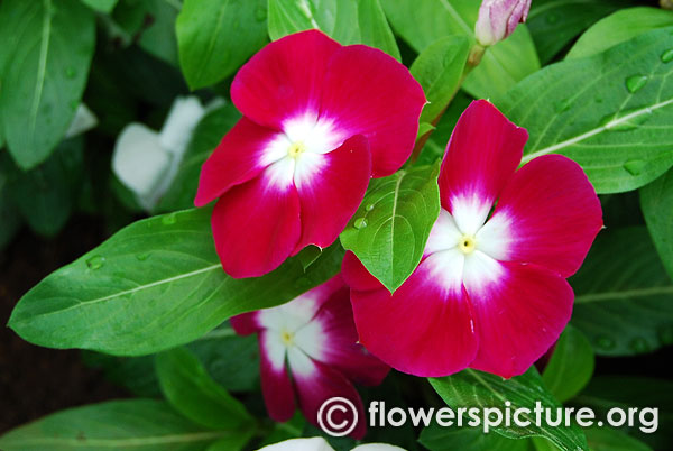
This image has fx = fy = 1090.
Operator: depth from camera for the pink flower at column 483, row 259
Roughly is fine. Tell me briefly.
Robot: Approximately 186mm.
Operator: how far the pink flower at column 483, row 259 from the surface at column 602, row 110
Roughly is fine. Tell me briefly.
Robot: Around 42mm.
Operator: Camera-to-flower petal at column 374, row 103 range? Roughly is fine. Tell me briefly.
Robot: 186mm, roughly.
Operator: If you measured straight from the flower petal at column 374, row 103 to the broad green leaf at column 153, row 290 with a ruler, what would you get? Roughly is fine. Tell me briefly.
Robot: Best guess: 55mm.
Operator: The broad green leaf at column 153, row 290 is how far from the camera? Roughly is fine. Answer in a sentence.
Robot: The broad green leaf at column 153, row 290 sits about 204mm away.
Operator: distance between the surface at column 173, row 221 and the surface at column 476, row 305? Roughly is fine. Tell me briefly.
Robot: Approximately 60mm.
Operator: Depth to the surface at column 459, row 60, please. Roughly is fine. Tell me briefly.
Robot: About 200mm.
